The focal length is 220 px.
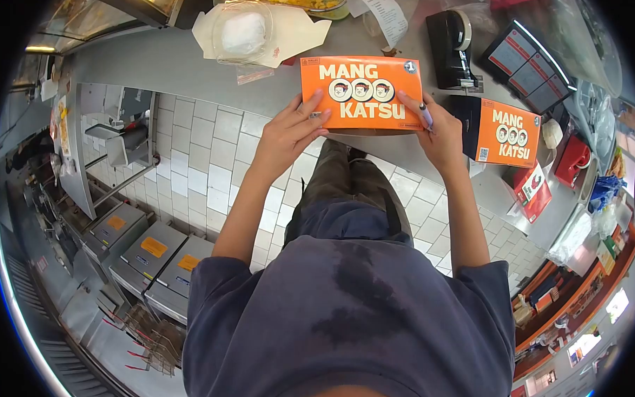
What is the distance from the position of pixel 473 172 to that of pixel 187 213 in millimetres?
2073

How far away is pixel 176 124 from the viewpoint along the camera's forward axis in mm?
1317

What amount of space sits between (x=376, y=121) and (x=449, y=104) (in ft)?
0.731

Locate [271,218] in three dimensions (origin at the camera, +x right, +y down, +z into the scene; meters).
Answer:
(-0.359, 0.157, 1.645)

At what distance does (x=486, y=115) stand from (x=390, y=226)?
0.971 ft

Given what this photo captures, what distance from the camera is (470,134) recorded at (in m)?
0.296

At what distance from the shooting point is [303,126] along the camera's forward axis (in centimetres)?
27.5

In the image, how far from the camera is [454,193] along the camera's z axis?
285 millimetres

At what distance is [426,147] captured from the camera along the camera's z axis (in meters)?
0.272

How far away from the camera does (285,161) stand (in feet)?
1.000

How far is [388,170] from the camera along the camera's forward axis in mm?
1340

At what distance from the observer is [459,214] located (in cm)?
29.3

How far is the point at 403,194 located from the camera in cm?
136.9

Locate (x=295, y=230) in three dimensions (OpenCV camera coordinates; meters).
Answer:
(-0.055, 0.081, 0.549)

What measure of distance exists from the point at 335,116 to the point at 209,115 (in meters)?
1.316

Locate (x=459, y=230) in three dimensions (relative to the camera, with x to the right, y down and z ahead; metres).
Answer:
(0.234, 0.052, 0.299)

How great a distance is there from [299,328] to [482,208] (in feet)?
1.787

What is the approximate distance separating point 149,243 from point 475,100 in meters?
2.097
